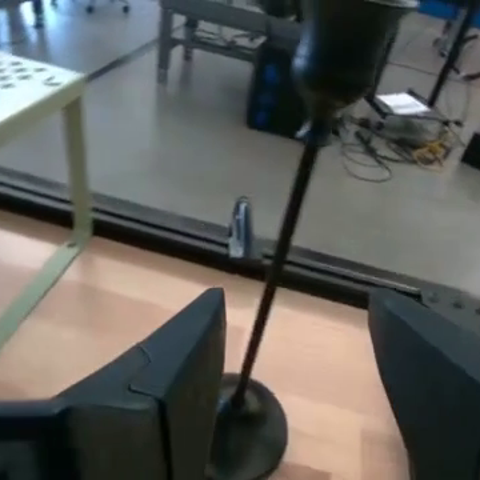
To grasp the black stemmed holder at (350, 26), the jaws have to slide right.
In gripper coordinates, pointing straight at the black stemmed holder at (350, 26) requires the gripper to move up.
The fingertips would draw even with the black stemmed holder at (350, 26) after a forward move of 0.03 metres.
